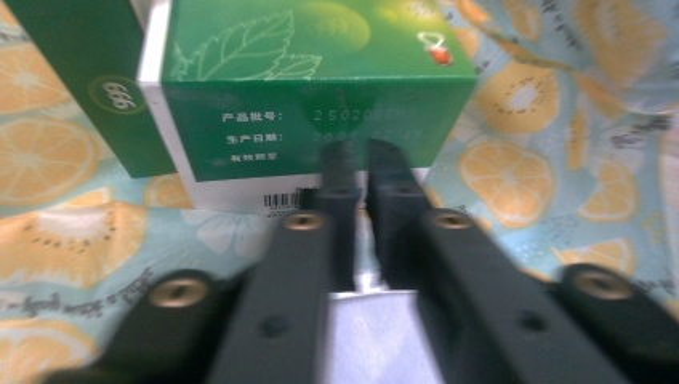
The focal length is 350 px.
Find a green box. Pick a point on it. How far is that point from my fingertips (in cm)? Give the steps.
Where the fingertips would meet: at (355, 177), depth ~ 10.8 cm
Green box: at (274, 77), depth ~ 9.6 cm
Forward = object depth - fingertip depth = 9.6 - 10.8 = -1.2 cm
Right of the fingertips ~ -2.3 cm
Down from the fingertips ~ -2.7 cm
Straight-line distance = sqrt(forward**2 + right**2 + down**2) = sqrt((-1.2)**2 + (-2.3)**2 + (-2.7)**2) = 3.7 cm
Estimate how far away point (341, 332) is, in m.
0.13
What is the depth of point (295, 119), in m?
0.11
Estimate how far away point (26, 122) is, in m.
0.15
